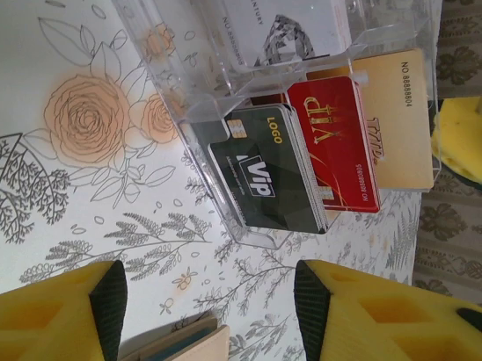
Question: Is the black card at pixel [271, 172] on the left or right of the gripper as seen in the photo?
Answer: Right

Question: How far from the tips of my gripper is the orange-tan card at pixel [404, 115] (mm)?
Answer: 142 millimeters

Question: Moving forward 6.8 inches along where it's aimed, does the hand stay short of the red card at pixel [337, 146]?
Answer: No

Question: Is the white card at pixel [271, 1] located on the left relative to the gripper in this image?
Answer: No

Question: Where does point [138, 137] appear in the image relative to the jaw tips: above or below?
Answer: Above

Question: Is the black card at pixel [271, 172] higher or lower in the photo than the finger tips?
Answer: Higher

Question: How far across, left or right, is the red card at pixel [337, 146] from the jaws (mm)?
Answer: Right 69 millimeters

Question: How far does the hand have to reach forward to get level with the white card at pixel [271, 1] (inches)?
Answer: 3.8 inches

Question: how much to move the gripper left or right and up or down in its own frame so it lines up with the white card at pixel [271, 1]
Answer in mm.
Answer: Right 28 millimeters; up 65 millimeters

